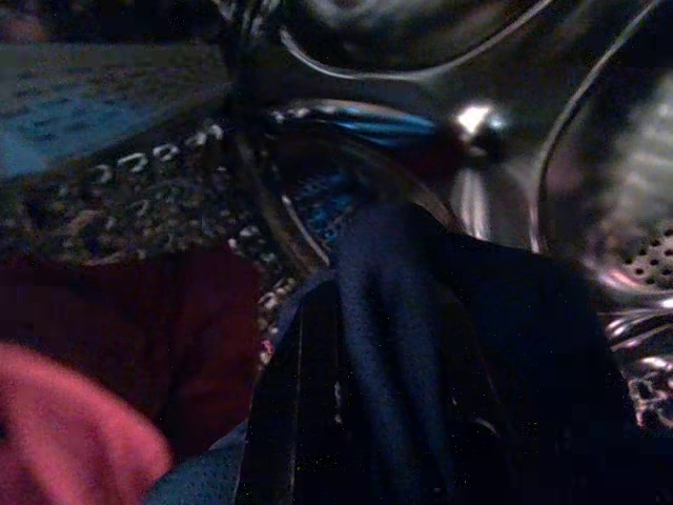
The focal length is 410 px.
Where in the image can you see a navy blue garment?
(422, 348)

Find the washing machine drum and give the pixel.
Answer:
(590, 158)

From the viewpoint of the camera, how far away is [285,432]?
0.066 metres
